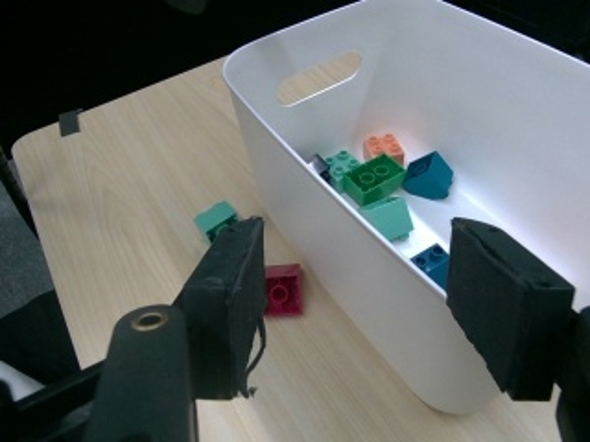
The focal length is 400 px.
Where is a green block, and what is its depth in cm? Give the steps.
Pixel: (212, 220)
Endpoints: (202, 230), (231, 207)
Size in pixels = √((231 - 202)² + (230 - 207)²) = 37 px
Physical size ≈ 3.0 cm
Distance from the camera = focal length · physical size / size in pixels = 400 · 3.0 / 37 = 32.4 cm
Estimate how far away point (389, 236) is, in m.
0.33
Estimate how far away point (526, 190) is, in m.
0.32
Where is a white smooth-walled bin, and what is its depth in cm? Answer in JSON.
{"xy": [579, 157], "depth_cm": 26.6}
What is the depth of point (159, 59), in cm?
101.2
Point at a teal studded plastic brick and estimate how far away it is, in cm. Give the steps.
Pixel: (386, 214)
Endpoints: (380, 202), (393, 238)
Size in pixels = √((393 - 380)² + (238 - 202)²) = 38 px
Physical size ≈ 3.2 cm
Distance from the camera = focal length · physical size / size in pixels = 400 · 3.2 / 38 = 33.7 cm
